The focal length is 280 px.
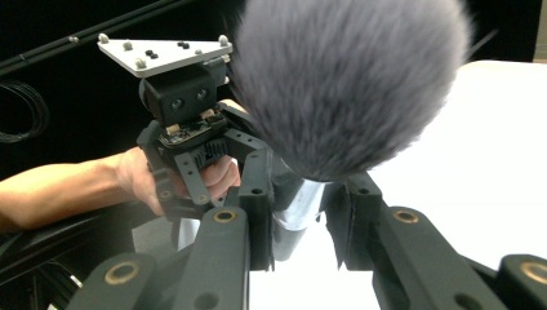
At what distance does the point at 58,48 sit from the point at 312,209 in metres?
0.921

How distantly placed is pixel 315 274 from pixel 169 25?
81.5 centimetres

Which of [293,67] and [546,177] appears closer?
[293,67]

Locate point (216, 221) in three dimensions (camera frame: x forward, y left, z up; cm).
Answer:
(6.9, 1.4, -1.6)

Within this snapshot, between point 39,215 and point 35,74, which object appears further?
point 35,74

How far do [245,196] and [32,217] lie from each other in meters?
0.405

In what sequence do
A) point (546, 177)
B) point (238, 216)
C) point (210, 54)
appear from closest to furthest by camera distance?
point (238, 216)
point (210, 54)
point (546, 177)

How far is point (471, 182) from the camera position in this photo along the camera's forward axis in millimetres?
254

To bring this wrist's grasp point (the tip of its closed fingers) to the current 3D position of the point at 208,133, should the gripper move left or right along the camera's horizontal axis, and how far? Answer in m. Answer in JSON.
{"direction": "left", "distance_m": 0.054}

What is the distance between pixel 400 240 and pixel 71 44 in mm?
939

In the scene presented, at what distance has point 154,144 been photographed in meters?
0.190

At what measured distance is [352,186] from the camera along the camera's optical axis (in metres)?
0.077

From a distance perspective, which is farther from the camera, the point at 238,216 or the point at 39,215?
the point at 39,215

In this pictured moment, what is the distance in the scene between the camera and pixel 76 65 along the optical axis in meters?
0.759

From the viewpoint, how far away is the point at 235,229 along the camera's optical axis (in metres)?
0.066

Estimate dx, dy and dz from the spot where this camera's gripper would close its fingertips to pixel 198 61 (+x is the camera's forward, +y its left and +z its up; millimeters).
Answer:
(80, 61, 71)

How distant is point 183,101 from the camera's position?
19.1 centimetres

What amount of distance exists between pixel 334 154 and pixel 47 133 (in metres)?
0.987

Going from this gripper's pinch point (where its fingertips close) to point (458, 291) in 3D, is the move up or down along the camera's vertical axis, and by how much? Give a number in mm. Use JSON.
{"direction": "down", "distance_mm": 17}

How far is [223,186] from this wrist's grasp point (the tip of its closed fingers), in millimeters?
148

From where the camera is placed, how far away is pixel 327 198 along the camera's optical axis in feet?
0.276

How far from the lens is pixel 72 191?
0.329m

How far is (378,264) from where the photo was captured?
0.070 metres

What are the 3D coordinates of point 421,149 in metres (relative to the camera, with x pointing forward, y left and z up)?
(0.325, -0.172, 0.006)

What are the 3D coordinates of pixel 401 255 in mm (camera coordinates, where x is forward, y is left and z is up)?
(59, -27, -21)

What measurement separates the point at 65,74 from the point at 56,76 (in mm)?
24

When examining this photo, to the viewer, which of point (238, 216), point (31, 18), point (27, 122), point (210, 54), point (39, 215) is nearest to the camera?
point (238, 216)
